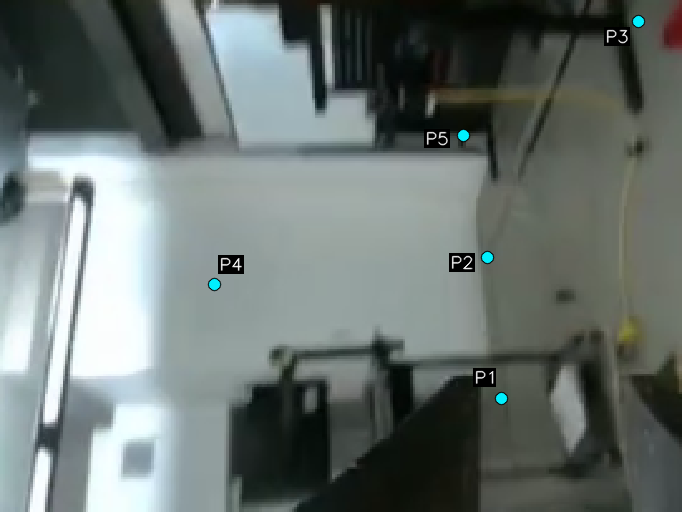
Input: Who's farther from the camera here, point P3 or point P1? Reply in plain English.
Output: Of the two, point P3 and point P1, the farther is point P1.
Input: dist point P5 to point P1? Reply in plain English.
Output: Straight-line distance, point P5 to point P1: 1.72 meters.
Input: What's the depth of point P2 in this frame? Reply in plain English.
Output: Along the camera's viewing axis, point P2 is 4.62 meters out.
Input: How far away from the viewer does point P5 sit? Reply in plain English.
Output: The estimated depth of point P5 from the camera is 4.60 meters.
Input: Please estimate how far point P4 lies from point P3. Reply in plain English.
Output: Taking depth into account, point P4 and point P3 are 2.64 meters apart.
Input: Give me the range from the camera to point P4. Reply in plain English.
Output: Point P4 appears at a camera distance of 4.20 meters.
